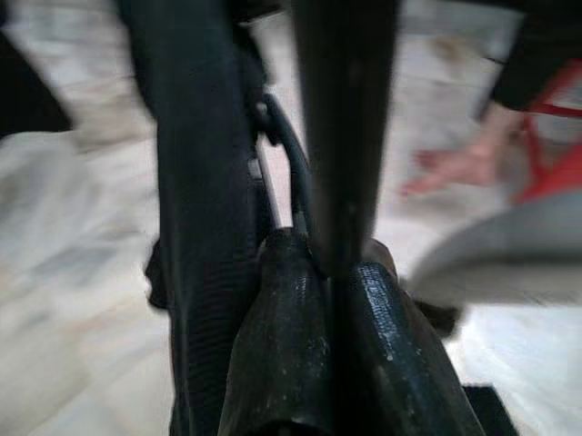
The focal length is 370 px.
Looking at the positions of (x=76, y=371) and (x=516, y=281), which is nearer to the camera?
(x=516, y=281)

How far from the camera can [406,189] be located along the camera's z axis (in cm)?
94.7

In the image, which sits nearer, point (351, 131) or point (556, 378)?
point (351, 131)

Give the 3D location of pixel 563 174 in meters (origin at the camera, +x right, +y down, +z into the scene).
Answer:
(0.615, -0.100, 0.831)

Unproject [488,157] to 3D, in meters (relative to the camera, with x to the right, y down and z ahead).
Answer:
(0.463, -0.145, 0.869)

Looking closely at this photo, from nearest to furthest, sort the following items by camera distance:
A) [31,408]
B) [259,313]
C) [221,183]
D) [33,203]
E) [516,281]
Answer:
1. [259,313]
2. [221,183]
3. [516,281]
4. [31,408]
5. [33,203]

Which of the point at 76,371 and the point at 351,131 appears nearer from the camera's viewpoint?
the point at 351,131

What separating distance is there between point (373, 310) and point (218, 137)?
0.069 m

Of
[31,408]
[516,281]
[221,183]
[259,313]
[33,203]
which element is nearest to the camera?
[259,313]

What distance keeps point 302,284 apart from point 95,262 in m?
0.968

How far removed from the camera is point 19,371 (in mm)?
797

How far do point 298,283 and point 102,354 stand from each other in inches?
35.81

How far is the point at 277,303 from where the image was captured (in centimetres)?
6.3

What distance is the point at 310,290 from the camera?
0.066 m

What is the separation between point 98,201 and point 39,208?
14.9 cm

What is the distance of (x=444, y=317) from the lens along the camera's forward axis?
0.454 metres

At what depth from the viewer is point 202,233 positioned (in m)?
0.090

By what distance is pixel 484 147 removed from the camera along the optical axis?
34.05 inches

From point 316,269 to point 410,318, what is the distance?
0.020 m

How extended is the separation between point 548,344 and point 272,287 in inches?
38.80

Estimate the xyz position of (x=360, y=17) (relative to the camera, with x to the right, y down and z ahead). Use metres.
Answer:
(0.009, -0.029, 0.052)

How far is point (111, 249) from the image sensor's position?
912 mm

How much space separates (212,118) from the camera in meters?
0.107
